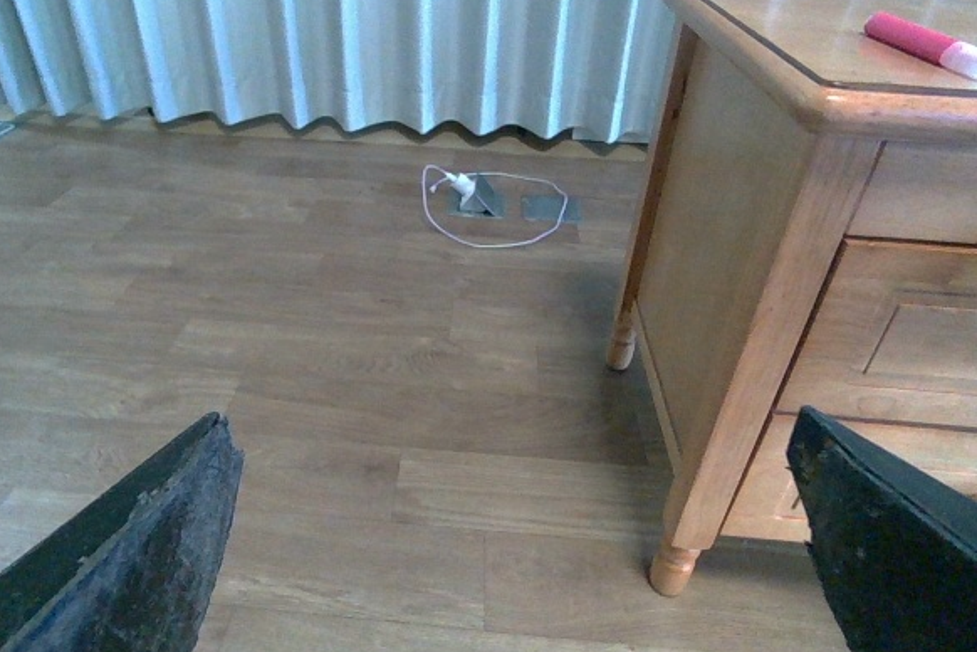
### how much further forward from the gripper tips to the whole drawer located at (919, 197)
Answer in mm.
approximately 311 mm

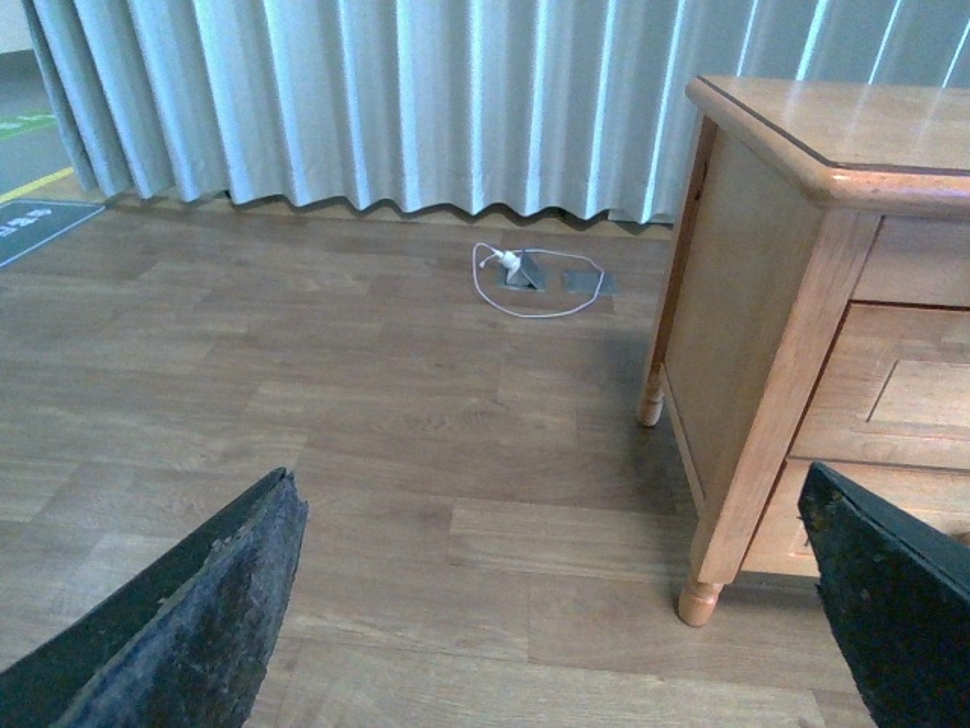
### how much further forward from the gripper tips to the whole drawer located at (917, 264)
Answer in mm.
approximately 312 mm

